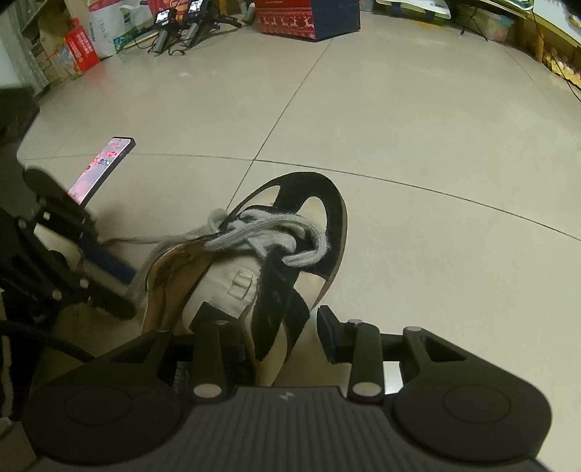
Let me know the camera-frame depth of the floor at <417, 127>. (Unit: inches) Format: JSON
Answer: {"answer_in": 12.2}
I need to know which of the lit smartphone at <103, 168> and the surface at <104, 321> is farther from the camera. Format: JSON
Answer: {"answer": "lit smartphone at <103, 168>"}
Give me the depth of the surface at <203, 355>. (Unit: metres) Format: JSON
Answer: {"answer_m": 0.069}
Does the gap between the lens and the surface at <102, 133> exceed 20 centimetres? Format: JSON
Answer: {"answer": true}
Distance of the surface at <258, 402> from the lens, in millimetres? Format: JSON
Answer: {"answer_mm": 54}
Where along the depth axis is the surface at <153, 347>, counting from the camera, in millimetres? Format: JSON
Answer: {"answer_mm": 73}
